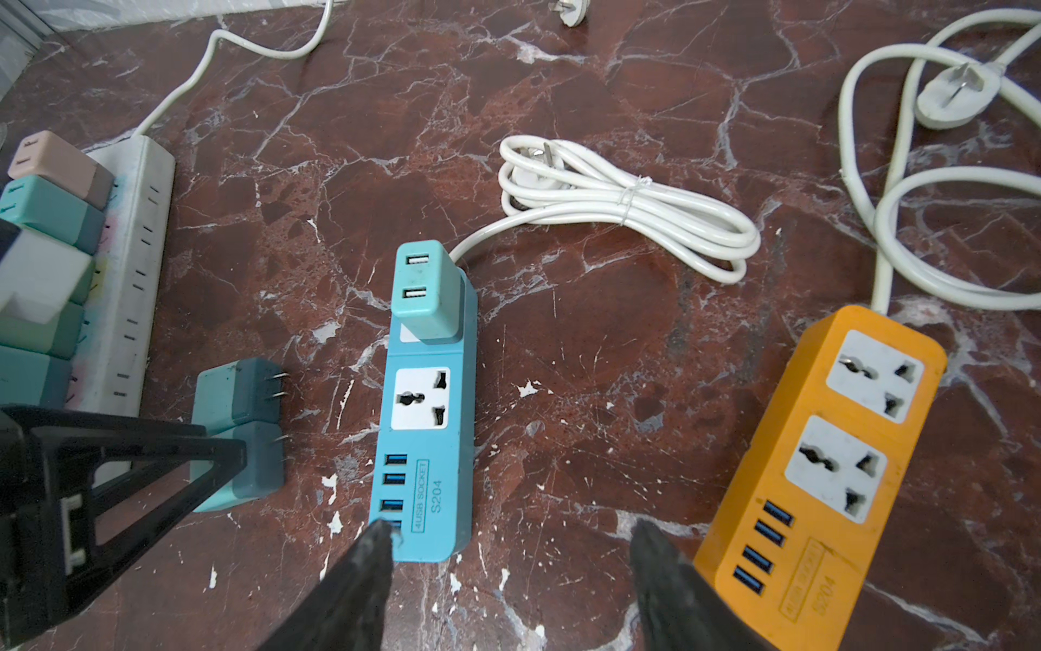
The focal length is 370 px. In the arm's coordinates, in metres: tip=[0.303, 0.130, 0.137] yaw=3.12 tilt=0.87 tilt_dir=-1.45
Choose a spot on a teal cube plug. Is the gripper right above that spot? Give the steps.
Teal cube plug: at (428, 283)
Going straight down, the gripper lands at: (546, 513)
Error right in the image ≈ -0.051 m
Error up in the image ≈ 0.101 m
Image right, in the arm's axes = (cos(yaw), sin(yaw)) = (cos(3.12), sin(3.12)) = (-1.000, 0.022)
Image up, in the arm's axes = (-sin(yaw), cos(yaw)) = (-0.022, -1.000)
Move = error right × image right + error up × image up = -0.051 × (-1.000, 0.022) + 0.101 × (-0.022, -1.000) = (0.049, -0.102) m
Target = tip + move = (0.303, 0.130) + (0.049, -0.102) = (0.352, 0.028) m
Length of the move = √(0.049² + (-0.102)²) = 0.113 m
Lined up (within 0.02 m)? 0.113 ≥ 0.02, so no
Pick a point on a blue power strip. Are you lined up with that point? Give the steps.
Blue power strip: at (424, 446)
Going straight down, the gripper lands at: (546, 513)
Error right in the image ≈ -0.065 m
Error up in the image ≈ 0.033 m
Image right, in the arm's axes = (cos(yaw), sin(yaw)) = (cos(3.12), sin(3.12)) = (-1.000, 0.022)
Image up, in the arm's axes = (-sin(yaw), cos(yaw)) = (-0.022, -1.000)
Move = error right × image right + error up × image up = -0.065 × (-1.000, 0.022) + 0.033 × (-0.022, -1.000) = (0.064, -0.034) m
Target = tip + move = (0.303, 0.130) + (0.064, -0.034) = (0.367, 0.096) m
Length of the move = √(0.064² + (-0.034)²) = 0.072 m
Lined up (within 0.02 m)? 0.072 ≥ 0.02, so no
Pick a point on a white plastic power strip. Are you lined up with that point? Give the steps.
White plastic power strip: at (110, 360)
Going straight down, the gripper lands at: (546, 513)
Error right in the image ≈ -0.310 m
Error up in the image ≈ 0.090 m
Image right, in the arm's axes = (cos(yaw), sin(yaw)) = (cos(3.12), sin(3.12)) = (-1.000, 0.022)
Image up, in the arm's axes = (-sin(yaw), cos(yaw)) = (-0.022, -1.000)
Move = error right × image right + error up × image up = -0.310 × (-1.000, 0.022) + 0.090 × (-0.022, -1.000) = (0.308, -0.097) m
Target = tip + move = (0.303, 0.130) + (0.308, -0.097) = (0.611, 0.033) m
Length of the move = √(0.308² + (-0.097)²) = 0.323 m
Lined up (within 0.02 m)? 0.323 ≥ 0.02, so no
